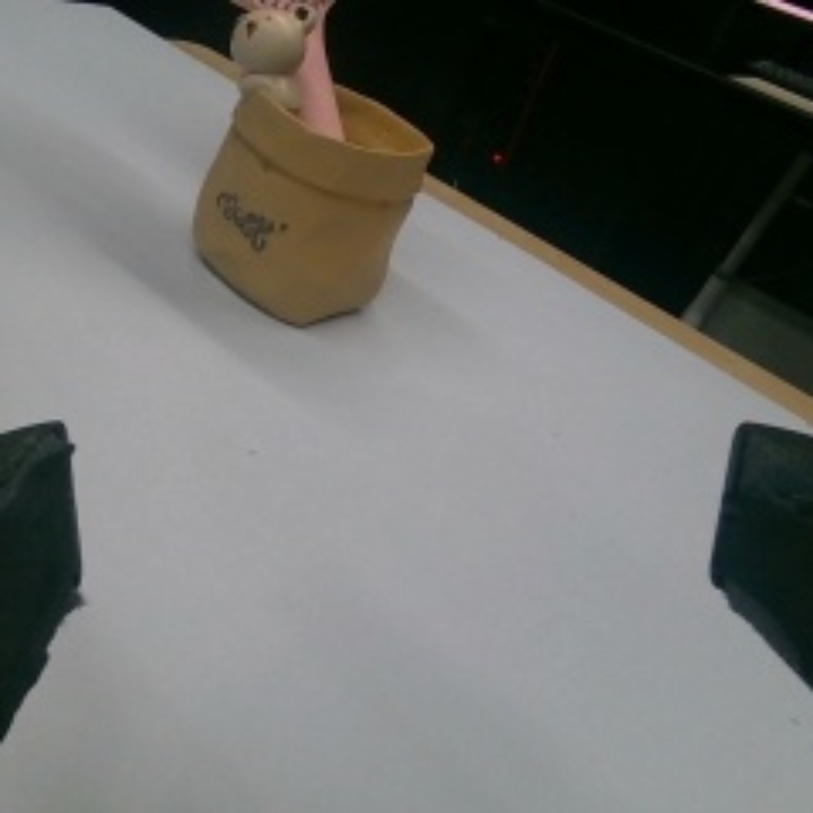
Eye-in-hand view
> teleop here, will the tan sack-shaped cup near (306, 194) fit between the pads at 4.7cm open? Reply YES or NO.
NO.
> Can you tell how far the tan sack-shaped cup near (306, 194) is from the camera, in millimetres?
267mm from the camera.
